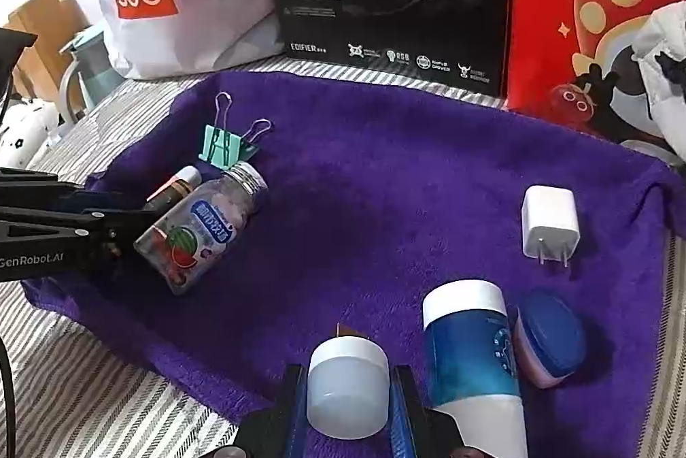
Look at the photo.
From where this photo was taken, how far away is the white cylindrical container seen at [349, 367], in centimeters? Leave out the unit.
10.7
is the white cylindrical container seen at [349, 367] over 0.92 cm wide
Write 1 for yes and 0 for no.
1
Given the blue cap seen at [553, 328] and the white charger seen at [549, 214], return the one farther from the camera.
white charger
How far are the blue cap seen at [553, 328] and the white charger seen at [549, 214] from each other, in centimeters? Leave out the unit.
6.7
